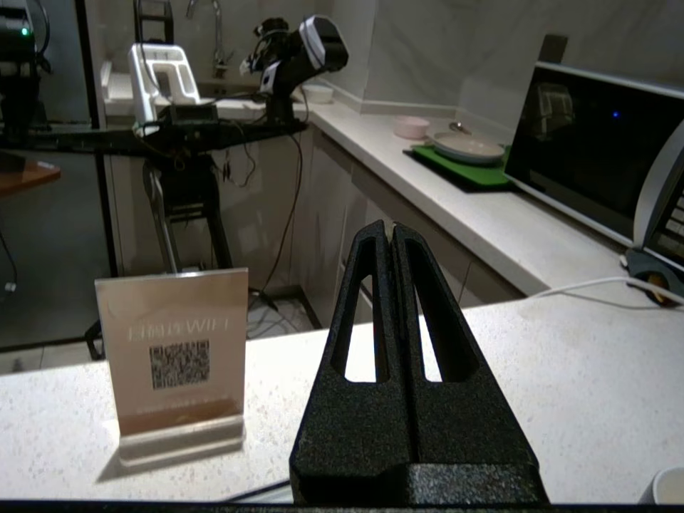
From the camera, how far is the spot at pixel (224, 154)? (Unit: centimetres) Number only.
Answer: 150.9
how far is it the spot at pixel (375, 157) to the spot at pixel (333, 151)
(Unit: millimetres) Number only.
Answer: 327
